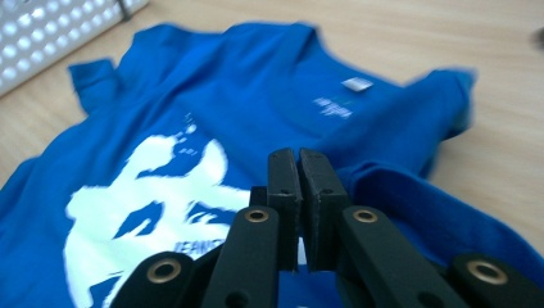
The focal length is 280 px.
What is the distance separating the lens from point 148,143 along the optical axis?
0.627 feet

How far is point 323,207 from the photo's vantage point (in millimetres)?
74

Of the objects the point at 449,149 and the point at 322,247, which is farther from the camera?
the point at 449,149

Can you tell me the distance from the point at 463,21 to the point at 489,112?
0.10 metres

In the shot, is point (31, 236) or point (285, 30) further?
point (285, 30)

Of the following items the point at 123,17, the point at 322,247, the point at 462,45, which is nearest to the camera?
the point at 322,247

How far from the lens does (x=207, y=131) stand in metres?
0.19

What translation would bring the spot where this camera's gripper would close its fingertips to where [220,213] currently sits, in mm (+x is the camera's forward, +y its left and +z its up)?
(39, 37, -24)

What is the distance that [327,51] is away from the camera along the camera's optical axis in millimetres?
219

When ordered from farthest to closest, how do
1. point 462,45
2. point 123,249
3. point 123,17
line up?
point 123,17 > point 462,45 > point 123,249

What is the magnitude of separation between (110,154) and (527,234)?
9.26 inches

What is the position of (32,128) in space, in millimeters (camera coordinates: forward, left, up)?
(230, 199, 21)

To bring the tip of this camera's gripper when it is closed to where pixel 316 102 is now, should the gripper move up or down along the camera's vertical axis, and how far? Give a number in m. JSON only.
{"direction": "up", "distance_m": 0.044}

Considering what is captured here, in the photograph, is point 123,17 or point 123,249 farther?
point 123,17

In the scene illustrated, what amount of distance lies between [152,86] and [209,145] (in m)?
0.08

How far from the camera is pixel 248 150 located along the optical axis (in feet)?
0.56

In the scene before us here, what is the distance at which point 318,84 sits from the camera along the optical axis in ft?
0.66

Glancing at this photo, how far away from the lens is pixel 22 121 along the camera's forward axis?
0.783 ft

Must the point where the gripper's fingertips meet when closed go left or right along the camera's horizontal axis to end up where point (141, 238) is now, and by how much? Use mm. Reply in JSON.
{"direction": "left", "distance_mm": 78}

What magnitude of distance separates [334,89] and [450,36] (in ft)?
0.34

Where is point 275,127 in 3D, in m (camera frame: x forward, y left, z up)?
(0.183, -0.003, 0.018)

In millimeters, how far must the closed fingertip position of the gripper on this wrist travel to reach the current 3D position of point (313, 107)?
88

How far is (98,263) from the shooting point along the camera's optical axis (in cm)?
14.1

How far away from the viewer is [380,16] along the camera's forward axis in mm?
241

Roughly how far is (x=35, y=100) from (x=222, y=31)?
0.18 m

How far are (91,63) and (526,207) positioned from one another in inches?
11.91

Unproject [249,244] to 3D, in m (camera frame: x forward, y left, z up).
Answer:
(0.061, 0.005, -0.020)
